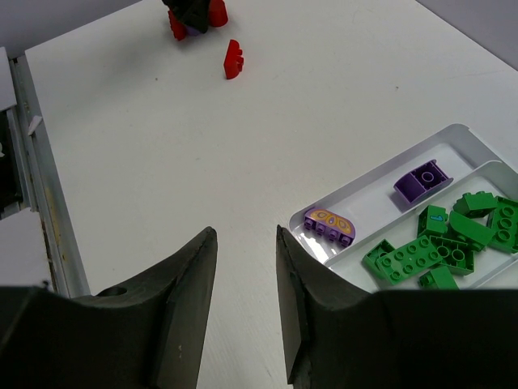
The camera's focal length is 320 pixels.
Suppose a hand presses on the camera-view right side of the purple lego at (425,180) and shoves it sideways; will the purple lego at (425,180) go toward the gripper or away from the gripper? toward the gripper
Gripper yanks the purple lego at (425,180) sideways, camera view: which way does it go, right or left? left
